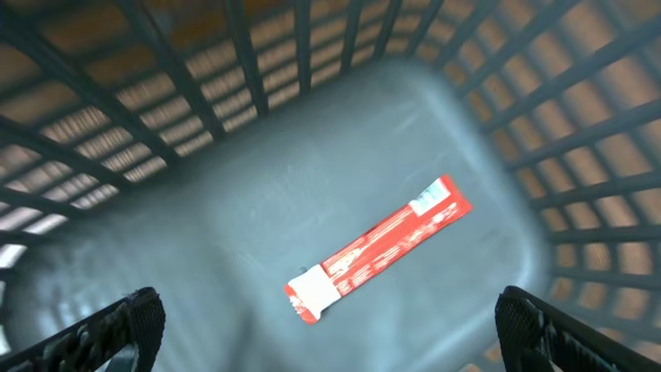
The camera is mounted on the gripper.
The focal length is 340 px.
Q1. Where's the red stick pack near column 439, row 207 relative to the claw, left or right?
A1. right

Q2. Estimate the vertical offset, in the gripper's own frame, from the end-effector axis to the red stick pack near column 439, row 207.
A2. 5.8 cm down

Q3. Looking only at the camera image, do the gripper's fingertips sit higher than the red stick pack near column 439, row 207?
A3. no

